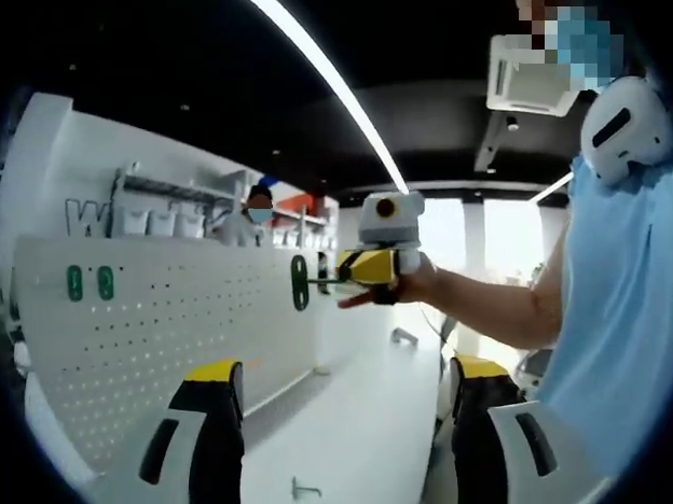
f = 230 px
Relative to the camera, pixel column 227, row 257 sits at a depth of 1.3 feet.
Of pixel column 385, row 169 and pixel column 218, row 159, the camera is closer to pixel column 218, row 159.
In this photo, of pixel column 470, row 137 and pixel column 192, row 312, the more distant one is pixel column 470, row 137.
